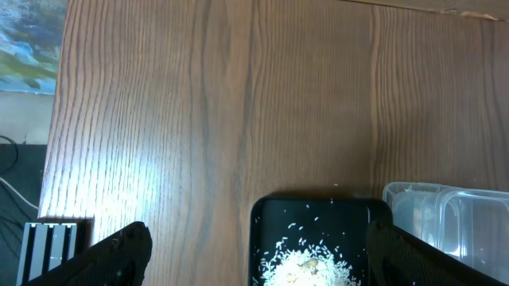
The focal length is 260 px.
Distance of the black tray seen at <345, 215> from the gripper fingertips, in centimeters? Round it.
Approximately 31 cm
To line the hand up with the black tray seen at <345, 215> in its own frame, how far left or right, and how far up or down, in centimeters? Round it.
Right: 13 cm and down: 18 cm
